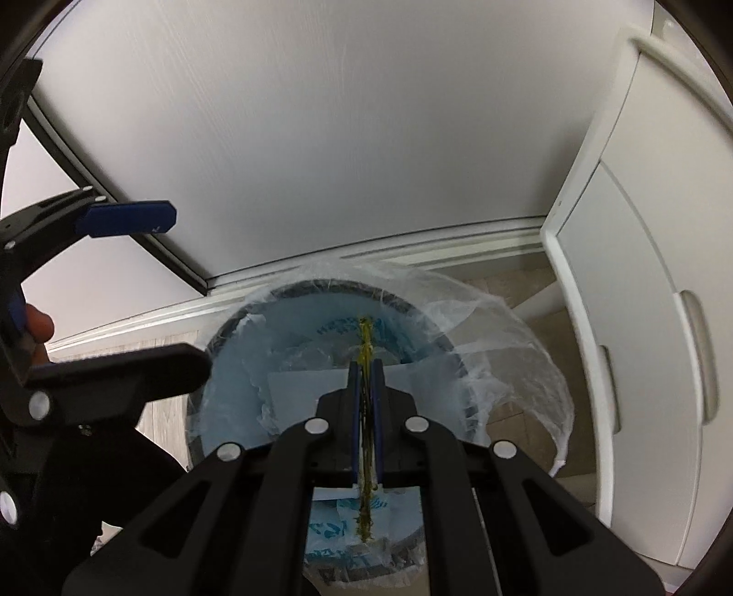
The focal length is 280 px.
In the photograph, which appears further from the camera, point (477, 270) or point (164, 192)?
point (477, 270)

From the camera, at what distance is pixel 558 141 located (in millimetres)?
311

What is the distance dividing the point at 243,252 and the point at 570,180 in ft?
1.67

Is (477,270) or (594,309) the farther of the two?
(477,270)

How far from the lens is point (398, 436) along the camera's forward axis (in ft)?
0.24

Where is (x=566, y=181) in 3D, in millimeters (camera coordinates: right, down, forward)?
(205, -124, 212)

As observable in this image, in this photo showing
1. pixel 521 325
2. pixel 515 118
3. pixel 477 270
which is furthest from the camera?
pixel 477 270

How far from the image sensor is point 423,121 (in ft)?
0.96

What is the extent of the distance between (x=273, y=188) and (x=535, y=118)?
39.1 cm

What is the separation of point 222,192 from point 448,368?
1.199ft

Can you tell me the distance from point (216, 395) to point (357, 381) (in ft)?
0.65

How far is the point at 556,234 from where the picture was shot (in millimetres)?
261

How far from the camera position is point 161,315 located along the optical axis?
0.58 m

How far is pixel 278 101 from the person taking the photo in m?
0.24

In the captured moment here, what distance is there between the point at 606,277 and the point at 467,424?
0.18 metres

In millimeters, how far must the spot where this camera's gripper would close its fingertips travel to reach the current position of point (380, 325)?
138

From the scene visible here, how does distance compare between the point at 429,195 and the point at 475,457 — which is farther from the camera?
the point at 429,195

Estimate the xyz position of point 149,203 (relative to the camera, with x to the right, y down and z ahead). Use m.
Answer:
(-0.113, -0.052, 0.106)

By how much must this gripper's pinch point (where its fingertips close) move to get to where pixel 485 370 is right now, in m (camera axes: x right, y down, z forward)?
(0.090, 0.016, 0.068)

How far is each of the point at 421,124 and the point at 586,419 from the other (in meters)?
0.62

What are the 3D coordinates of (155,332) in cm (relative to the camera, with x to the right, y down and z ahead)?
(-58.9, 8.3, 61.7)

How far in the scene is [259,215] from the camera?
399 millimetres

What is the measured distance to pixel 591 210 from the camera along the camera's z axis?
18.7 centimetres

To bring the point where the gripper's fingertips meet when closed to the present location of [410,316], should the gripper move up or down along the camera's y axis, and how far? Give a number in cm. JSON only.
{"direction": "up", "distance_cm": 2.6}

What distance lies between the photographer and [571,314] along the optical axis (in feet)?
0.80

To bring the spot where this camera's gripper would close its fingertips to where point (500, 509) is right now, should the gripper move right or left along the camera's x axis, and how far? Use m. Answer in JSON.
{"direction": "right", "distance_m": 0.031}

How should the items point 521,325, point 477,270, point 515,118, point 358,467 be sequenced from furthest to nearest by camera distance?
point 477,270, point 515,118, point 521,325, point 358,467
